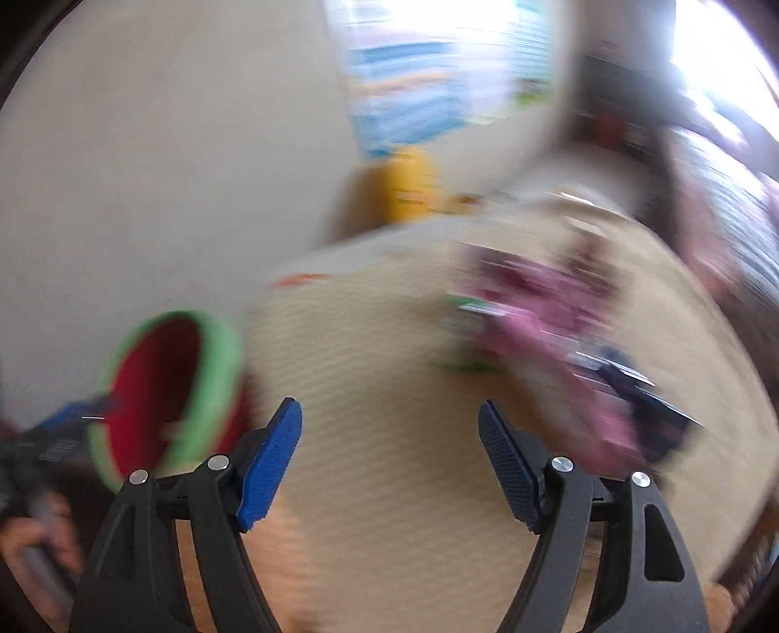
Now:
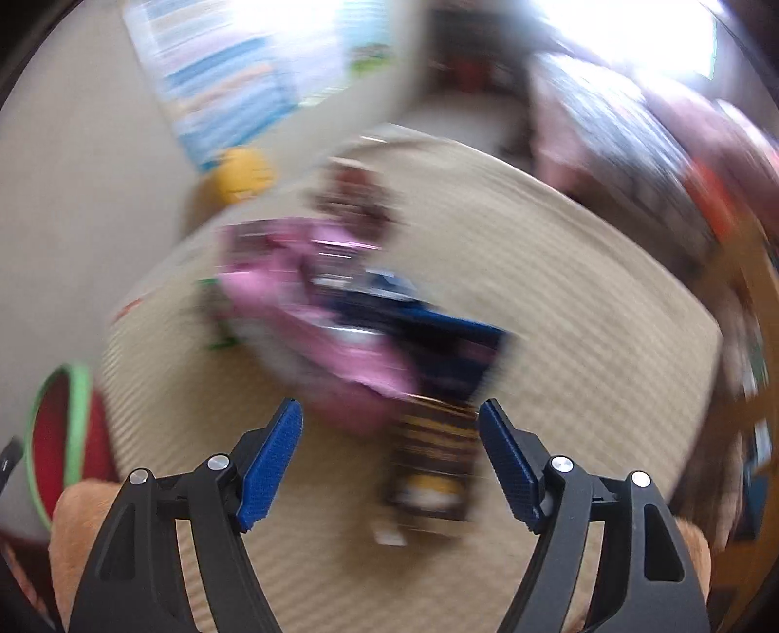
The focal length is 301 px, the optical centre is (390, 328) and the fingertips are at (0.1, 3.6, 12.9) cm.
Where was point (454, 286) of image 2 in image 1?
[650, 372]
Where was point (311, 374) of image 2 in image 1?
[579, 428]
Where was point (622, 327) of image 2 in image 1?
[733, 432]
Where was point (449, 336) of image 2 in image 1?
[655, 415]
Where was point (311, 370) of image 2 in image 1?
[580, 424]
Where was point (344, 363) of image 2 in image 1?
[601, 424]
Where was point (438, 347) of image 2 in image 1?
[649, 422]
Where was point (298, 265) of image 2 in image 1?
[564, 321]
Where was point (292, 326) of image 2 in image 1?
[571, 381]
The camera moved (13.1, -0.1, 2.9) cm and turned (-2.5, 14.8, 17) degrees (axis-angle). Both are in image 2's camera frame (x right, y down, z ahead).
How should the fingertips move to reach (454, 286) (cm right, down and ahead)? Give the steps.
In image 1: (650, 372)
Lens distortion: too large to triangulate
Estimated depth ≈ 21.5 cm
Right of the camera ≈ 4.7 cm
Down from the camera ≈ -3.1 cm
From the fingertips = (right, down, depth) − fingertips = (4.7, -3.1, 21.5) − (0.1, 3.6, 12.9) = (4.6, -6.7, 8.6) cm
Between the fingers? no
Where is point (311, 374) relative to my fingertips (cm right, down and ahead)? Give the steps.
In image 1: (579, 428)
Lens distortion: too large to triangulate
Estimated depth ≈ 14.8 cm
Right of the camera ≈ -4.0 cm
Down from the camera ≈ 2.4 cm
From the fingertips = (right, down, depth) − fingertips = (-4.0, 2.4, 14.8) − (0.1, 3.6, 12.9) = (-4.1, -1.2, 1.9) cm
Between the fingers? no
